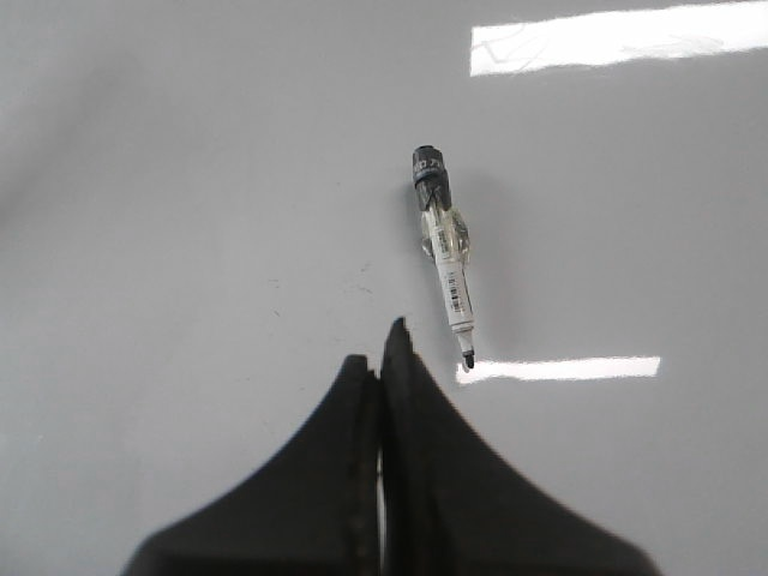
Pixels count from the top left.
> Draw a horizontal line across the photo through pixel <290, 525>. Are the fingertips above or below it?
Above.
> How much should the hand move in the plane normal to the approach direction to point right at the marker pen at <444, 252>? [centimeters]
3.9 cm right, then 4.4 cm down.
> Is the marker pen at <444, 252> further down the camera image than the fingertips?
No.
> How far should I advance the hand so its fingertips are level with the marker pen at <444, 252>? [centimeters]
23.1 cm.
